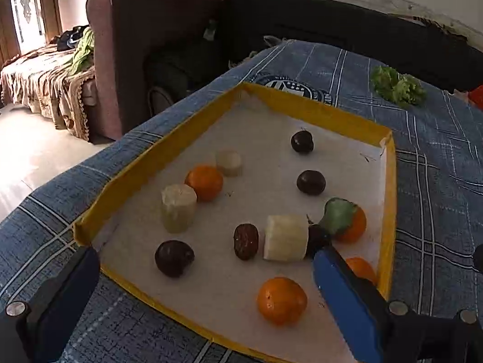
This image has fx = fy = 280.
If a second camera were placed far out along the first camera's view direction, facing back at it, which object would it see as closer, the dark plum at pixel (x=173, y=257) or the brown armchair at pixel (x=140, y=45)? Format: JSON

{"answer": "the brown armchair"}

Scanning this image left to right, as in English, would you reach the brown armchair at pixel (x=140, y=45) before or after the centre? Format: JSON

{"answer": "before"}

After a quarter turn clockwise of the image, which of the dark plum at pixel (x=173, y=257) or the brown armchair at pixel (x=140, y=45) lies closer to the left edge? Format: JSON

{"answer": "the dark plum"}

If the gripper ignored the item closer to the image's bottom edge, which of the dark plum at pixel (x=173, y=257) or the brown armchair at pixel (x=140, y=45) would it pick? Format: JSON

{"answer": "the brown armchair"}

